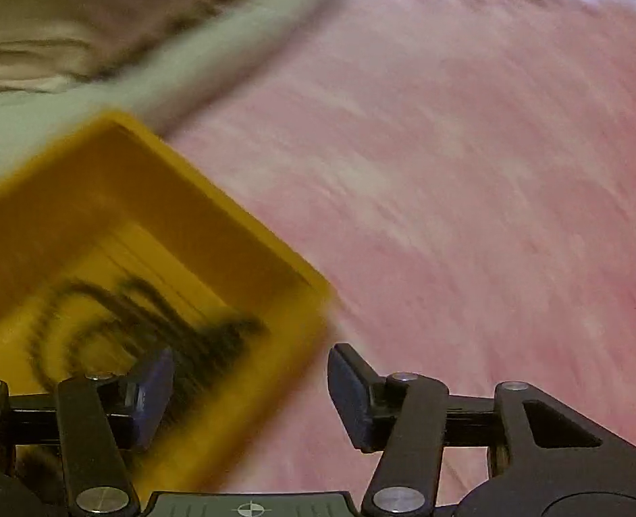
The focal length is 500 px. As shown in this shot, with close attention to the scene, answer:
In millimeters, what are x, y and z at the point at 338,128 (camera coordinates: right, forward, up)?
(26, 583, 153)

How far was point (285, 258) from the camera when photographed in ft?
1.064

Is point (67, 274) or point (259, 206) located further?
point (259, 206)

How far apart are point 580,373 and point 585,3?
3.447 feet

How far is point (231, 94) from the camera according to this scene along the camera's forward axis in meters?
0.683

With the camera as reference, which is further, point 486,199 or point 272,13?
point 272,13

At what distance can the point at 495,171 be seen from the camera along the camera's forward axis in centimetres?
49.6

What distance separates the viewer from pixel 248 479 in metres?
0.267

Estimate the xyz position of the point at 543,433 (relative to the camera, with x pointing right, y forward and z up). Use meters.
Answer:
(0.042, 0.081, -0.032)

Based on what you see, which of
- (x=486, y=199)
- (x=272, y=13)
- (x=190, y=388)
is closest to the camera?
(x=190, y=388)

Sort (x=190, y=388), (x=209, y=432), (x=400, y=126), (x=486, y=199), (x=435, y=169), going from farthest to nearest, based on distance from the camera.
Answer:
(x=400, y=126), (x=435, y=169), (x=486, y=199), (x=190, y=388), (x=209, y=432)

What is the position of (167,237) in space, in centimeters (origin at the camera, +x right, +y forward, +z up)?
(-10.9, 35.3, 1.5)

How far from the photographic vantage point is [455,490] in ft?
0.816

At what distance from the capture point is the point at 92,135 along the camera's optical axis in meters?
0.307

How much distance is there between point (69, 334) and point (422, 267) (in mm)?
265

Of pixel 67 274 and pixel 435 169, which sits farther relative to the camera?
pixel 435 169

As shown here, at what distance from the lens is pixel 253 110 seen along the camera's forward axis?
0.640 meters

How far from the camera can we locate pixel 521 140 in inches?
21.26

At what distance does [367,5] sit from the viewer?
3.308 ft

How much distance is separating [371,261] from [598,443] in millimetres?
333

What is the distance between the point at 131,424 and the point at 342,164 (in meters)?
0.460

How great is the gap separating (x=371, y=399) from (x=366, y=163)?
1.462 ft

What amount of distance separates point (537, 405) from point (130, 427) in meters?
0.074
